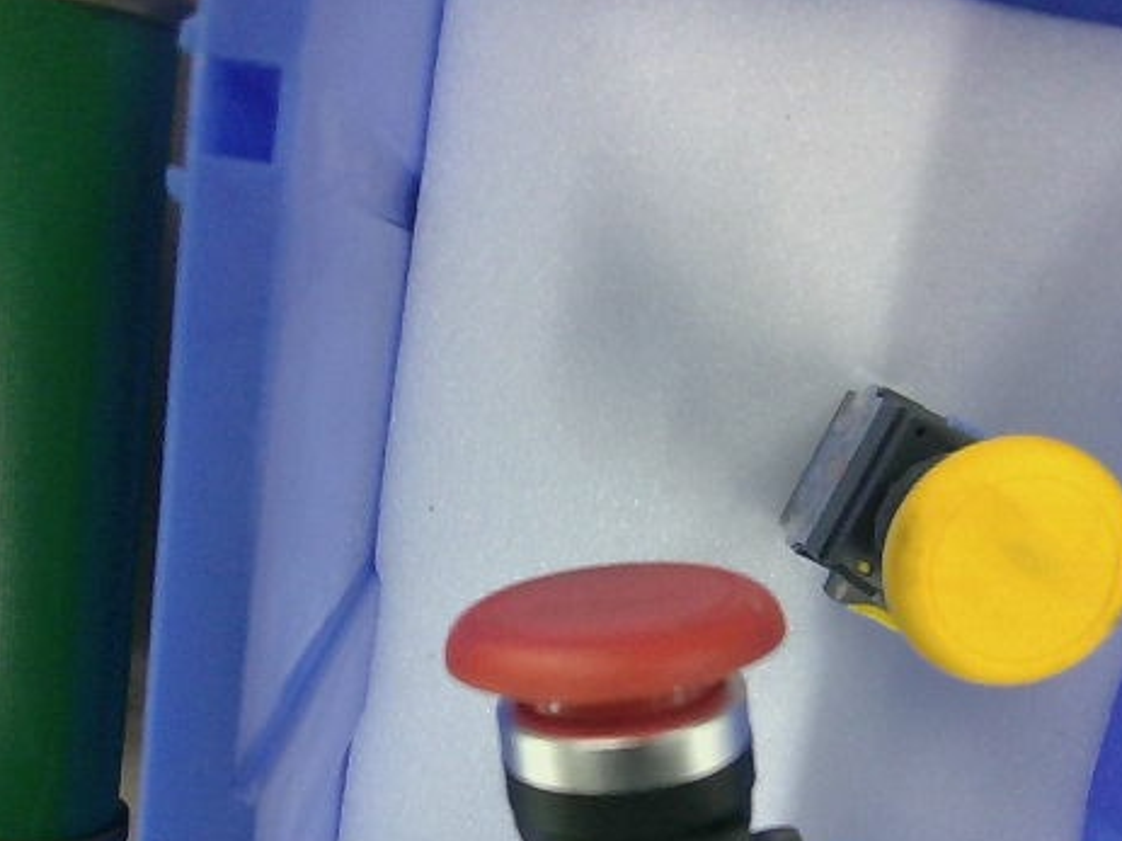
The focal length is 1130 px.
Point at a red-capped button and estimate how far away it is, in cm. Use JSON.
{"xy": [650, 636], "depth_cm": 12.9}
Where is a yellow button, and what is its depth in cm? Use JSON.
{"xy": [1011, 544], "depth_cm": 16.8}
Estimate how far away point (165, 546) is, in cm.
13.2
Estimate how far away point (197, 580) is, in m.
0.133
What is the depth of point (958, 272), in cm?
23.4
